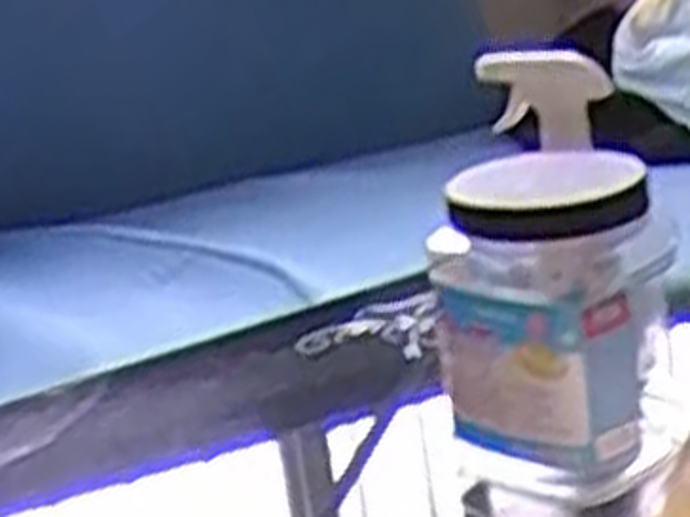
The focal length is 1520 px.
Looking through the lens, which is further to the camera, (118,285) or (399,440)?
(399,440)

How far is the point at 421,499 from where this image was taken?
2.92 meters

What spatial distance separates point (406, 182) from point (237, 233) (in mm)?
233

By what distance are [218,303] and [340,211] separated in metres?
0.39

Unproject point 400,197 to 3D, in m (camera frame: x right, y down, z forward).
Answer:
(0.074, -0.080, 2.004)

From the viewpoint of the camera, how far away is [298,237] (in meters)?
1.98

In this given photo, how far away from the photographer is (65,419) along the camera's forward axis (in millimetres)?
1993

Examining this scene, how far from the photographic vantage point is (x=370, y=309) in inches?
49.35

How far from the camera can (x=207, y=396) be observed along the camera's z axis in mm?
2331

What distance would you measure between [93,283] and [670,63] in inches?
29.03

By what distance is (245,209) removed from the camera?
194.1cm

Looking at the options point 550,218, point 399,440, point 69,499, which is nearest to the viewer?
point 550,218

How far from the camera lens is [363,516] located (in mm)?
2885

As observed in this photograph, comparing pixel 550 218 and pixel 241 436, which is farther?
pixel 241 436

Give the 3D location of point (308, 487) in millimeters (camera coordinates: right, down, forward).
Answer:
(-61, 383, 2542)

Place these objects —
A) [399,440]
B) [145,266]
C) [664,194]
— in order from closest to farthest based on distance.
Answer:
[145,266] → [664,194] → [399,440]

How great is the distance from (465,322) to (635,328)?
0.10 metres

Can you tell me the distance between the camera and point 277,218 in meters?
1.96

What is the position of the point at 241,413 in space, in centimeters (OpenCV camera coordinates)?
(-16.5, 25.0, 245.7)

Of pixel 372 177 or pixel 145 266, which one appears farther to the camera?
pixel 372 177

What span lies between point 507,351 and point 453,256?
74mm

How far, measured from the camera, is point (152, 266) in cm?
151.9

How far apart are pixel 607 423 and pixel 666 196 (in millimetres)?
799
